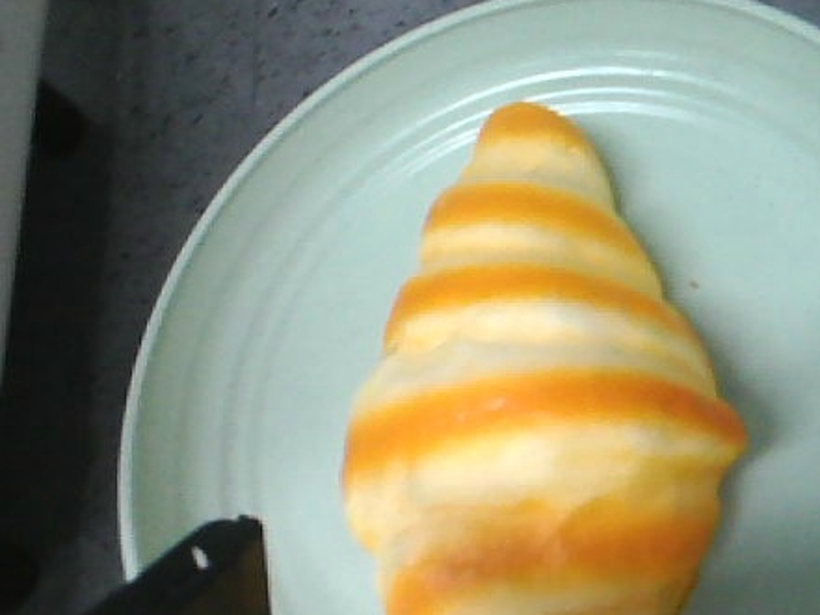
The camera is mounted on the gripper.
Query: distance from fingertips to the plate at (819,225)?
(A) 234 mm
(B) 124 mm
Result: (B)
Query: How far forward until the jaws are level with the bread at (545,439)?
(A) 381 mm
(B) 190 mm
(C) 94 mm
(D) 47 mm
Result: (D)
